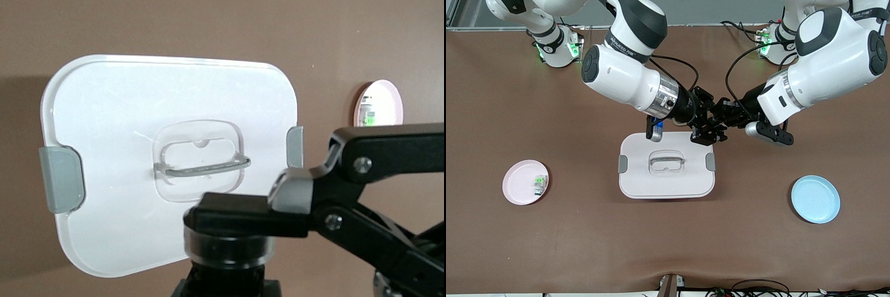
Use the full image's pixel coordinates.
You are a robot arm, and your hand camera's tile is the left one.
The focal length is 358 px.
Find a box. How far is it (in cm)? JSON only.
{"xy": [118, 128], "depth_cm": 36.9}
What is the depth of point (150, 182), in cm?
39.7
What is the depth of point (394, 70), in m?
0.896
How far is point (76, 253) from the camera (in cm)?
36.0
